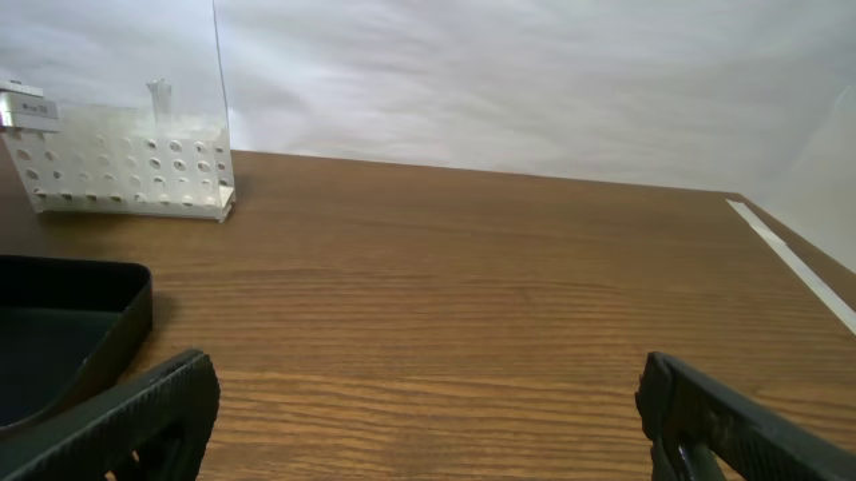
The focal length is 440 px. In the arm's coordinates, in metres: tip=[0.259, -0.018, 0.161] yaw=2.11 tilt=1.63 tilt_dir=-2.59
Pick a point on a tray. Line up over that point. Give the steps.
Tray: at (67, 321)
Spot straight below the gripper: below the picture
Offset right in the picture ≈ -0.255 m
Offset up in the picture ≈ 0.152 m
Picture right, in the arm's axes = (cos(yaw), sin(yaw)) = (cos(2.11), sin(2.11)) = (-0.513, 0.858)
Picture up, in the arm's axes = (-sin(yaw), cos(yaw)) = (-0.858, -0.513)
Move = offset right × picture right + offset up × picture up = -0.255 × (-0.513, 0.858) + 0.152 × (-0.858, -0.513) = (0.000, -0.297) m
Target = tip + move = (0.259, -0.018) + (0.000, -0.297) = (0.259, -0.315) m
Length of the move = √(0.000² + (-0.297)²) = 0.297 m
Lined up before moving (within 0.02 m)? 0.297 ≥ 0.02, so no
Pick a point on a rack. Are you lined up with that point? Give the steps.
Rack: at (127, 166)
Spot straight below the gripper: below the picture
Offset right in the picture ≈ -0.297 m
Offset up in the picture ≈ 0.304 m
Picture right, in the arm's axes = (cos(yaw), sin(yaw)) = (cos(2.11), sin(2.11)) = (-0.513, 0.858)
Picture up, in the arm's axes = (-sin(yaw), cos(yaw)) = (-0.858, -0.513)
Move = offset right × picture right + offset up × picture up = -0.297 × (-0.513, 0.858) + 0.304 × (-0.858, -0.513) = (-0.108, -0.411) m
Target = tip + move = (0.259, -0.018) + (-0.108, -0.411) = (0.151, -0.429) m
Length of the move = √((-0.108)² + (-0.411)²) = 0.425 m
Lined up (within 0.02 m)? 0.425 ≥ 0.02, so no
